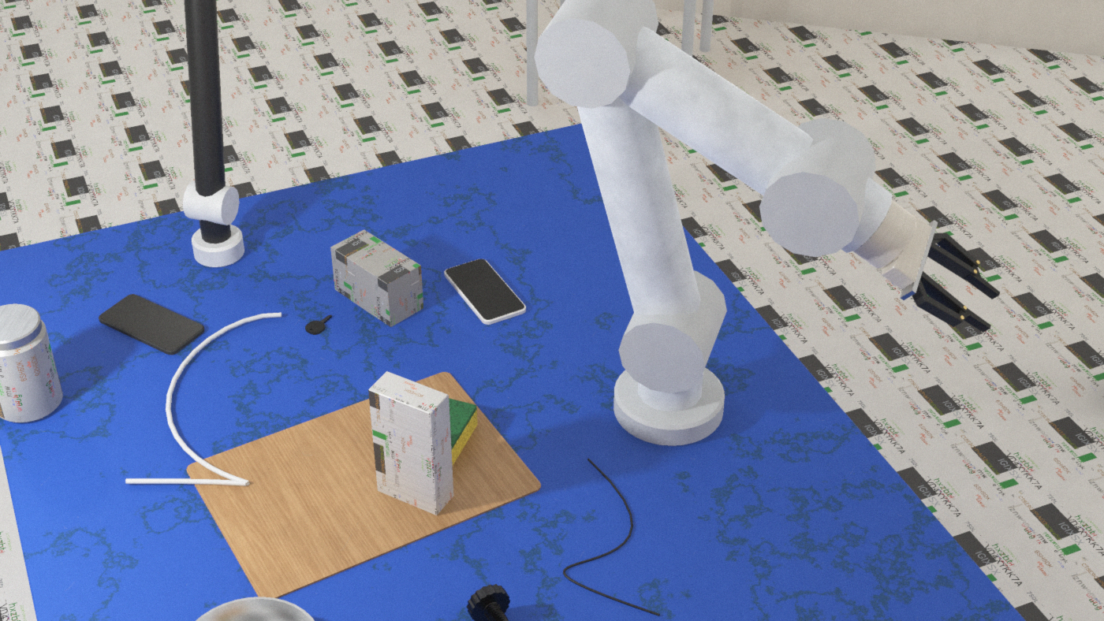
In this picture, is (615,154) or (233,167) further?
(233,167)

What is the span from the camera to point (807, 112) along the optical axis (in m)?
3.796

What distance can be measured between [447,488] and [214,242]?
0.620 m

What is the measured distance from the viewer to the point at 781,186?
5.414 feet

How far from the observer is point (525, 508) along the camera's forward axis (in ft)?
6.098

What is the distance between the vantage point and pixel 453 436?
190.6 centimetres

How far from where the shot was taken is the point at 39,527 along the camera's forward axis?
1831mm

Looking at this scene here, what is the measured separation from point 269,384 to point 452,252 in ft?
1.250

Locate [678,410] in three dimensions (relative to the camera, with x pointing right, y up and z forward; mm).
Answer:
(162, -129, 1948)

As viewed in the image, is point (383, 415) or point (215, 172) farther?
point (215, 172)

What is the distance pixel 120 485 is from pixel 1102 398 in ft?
6.297

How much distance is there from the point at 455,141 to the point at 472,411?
1.824 m

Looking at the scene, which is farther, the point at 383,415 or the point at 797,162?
the point at 383,415

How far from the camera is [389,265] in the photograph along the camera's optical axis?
6.966ft

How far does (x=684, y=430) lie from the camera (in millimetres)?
1929

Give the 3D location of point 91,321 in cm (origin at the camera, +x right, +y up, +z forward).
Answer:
(-64.8, -1.5, 214.6)

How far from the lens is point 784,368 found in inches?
81.50
